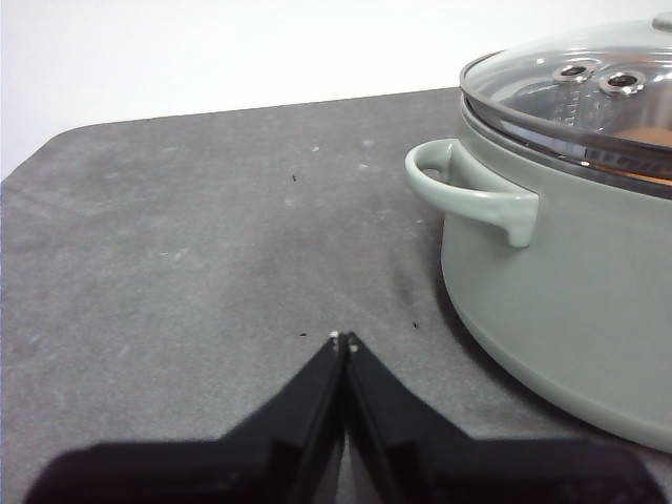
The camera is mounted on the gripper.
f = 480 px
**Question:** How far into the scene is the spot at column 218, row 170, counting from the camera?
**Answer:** It's roughly 53.2 cm from the lens.

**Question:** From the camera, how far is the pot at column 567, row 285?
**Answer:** I'd say 19.3 cm.

